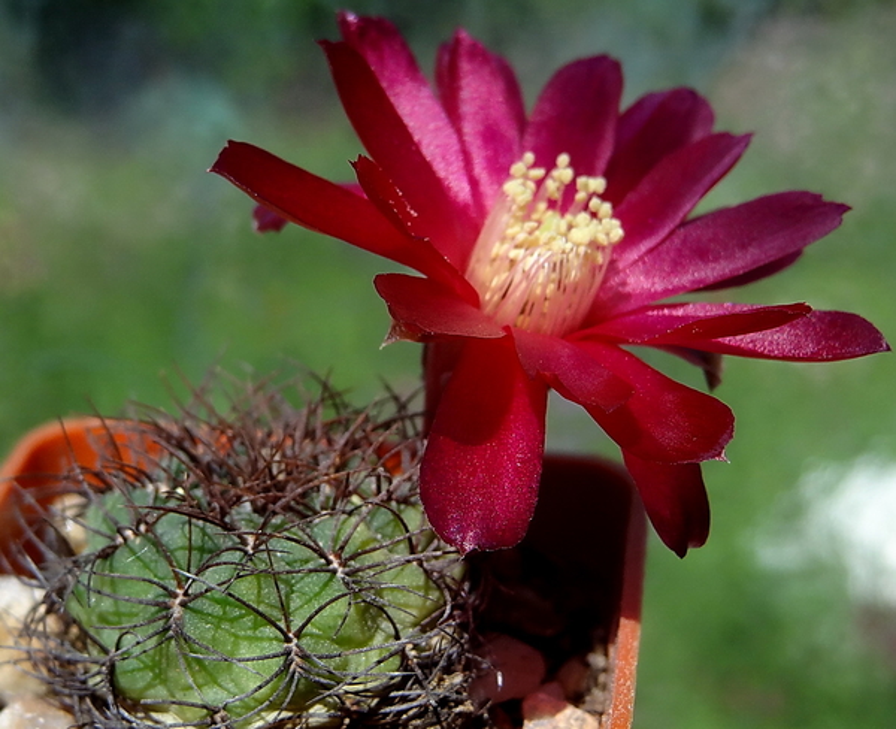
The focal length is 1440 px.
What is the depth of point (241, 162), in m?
0.106
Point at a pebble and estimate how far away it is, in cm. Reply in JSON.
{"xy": [508, 671], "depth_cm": 12.2}
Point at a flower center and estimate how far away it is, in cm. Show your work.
Pixel: (544, 248)
Endpoints: (520, 327), (568, 156)
Span in pixels = √((568 - 520)² + (327 - 156)²) = 178 px
Physical span ≈ 1.5 cm
Depth = focal length · physical span / span in pixels = 1440 · 1.5 / 178 = 12.1 cm
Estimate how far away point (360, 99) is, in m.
0.113
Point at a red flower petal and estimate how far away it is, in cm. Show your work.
Pixel: (327, 208)
Endpoints: (220, 154), (468, 286)
Span in pixels = √((468 - 220)² + (286 - 154)²) = 281 px
Physical span ≈ 2.1 cm
Depth = focal length · physical span / span in pixels = 1440 · 2.1 / 281 = 10.8 cm
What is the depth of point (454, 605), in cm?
11.6
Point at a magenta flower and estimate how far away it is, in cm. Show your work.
Pixel: (553, 265)
Endpoints: (326, 50), (732, 420)
Span in pixels = √((732 - 326)² + (420 - 50)²) = 549 px
Physical span ≈ 4.5 cm
Depth = focal length · physical span / span in pixels = 1440 · 4.5 / 549 = 11.8 cm
